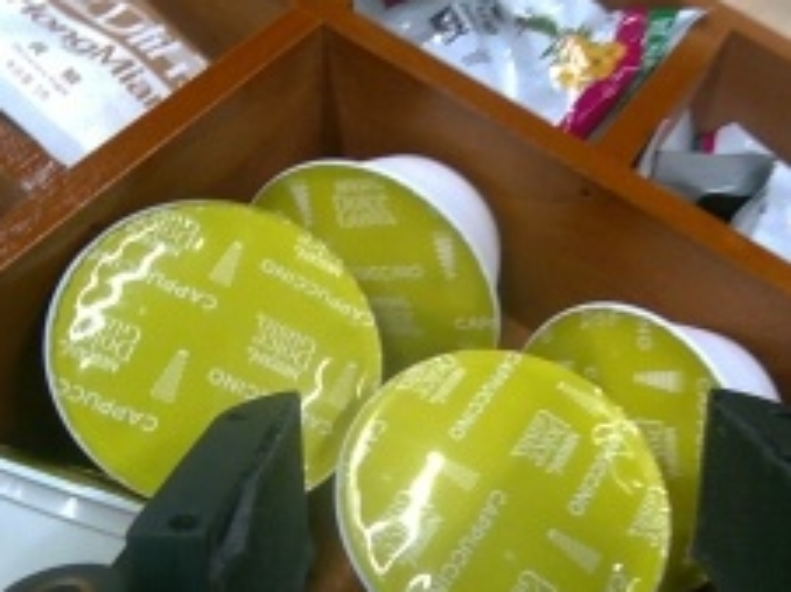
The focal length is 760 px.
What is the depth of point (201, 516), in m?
0.067
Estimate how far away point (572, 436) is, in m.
0.121
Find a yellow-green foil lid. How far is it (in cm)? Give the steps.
Position in the image: (498, 488)
Edges: (337, 509), (666, 509)
Span in pixels = 666 − 337 = 329 px
True span ≈ 5.1 cm
Depth = focal length × true span / span in pixels = 760 × 5.1 / 329 = 11.8 cm
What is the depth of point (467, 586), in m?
0.109
